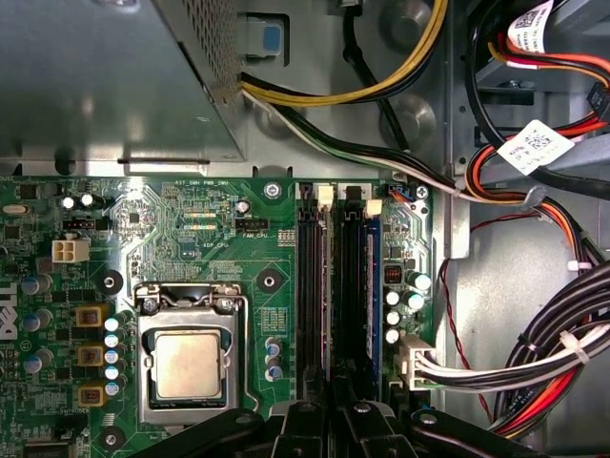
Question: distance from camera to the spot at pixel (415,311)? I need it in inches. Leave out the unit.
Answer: 7.1

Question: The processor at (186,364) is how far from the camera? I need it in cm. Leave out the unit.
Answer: 17.4

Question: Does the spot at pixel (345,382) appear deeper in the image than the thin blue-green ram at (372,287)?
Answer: No

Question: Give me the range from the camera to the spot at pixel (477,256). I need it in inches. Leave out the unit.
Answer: 8.0

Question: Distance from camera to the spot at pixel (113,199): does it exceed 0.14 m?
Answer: Yes

